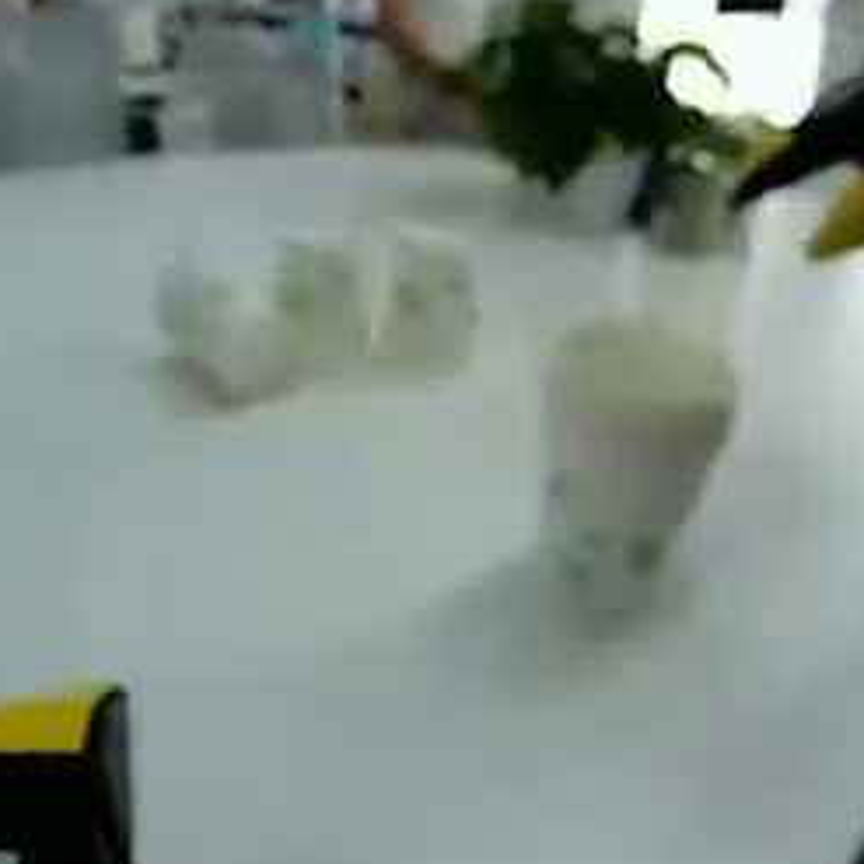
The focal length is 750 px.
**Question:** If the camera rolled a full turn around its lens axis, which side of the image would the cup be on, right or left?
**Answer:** right

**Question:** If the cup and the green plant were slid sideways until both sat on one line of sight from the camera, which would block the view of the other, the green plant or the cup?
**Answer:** the cup

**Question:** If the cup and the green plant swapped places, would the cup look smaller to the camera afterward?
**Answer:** yes

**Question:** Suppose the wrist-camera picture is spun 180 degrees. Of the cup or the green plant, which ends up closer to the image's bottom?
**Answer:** the green plant

